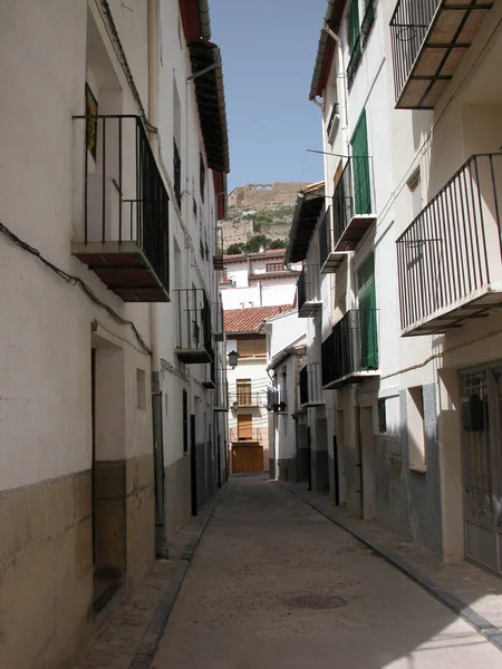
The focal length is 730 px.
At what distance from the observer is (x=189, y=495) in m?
15.8

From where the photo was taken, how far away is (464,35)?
7.46m

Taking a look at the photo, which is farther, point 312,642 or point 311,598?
point 311,598

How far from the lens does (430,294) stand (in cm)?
848

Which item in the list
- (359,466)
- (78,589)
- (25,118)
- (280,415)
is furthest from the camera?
(280,415)

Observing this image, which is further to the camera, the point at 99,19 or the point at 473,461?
the point at 473,461

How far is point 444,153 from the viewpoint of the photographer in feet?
28.9

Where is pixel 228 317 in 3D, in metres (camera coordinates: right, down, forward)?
(-1.44, -1.09, 46.12)

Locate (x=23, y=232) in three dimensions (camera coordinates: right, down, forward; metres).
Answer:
(-1.43, -0.64, 4.61)

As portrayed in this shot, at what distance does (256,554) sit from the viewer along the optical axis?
11305 millimetres

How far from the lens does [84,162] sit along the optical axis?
249 inches

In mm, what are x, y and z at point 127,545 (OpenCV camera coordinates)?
(-1336, 2292, 7926)

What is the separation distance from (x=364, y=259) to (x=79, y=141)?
8947 mm

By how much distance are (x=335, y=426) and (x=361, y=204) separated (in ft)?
21.8

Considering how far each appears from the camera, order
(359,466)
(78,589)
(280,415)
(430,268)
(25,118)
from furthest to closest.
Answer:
(280,415)
(359,466)
(430,268)
(78,589)
(25,118)

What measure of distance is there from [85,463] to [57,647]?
4.80 feet

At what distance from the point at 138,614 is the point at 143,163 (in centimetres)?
455

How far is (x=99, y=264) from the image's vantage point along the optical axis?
6.43 metres

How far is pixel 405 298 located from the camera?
9.60m

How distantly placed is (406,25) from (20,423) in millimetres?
6881

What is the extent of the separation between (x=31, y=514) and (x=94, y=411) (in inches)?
130

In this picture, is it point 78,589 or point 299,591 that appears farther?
point 299,591

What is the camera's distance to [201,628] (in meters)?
6.92
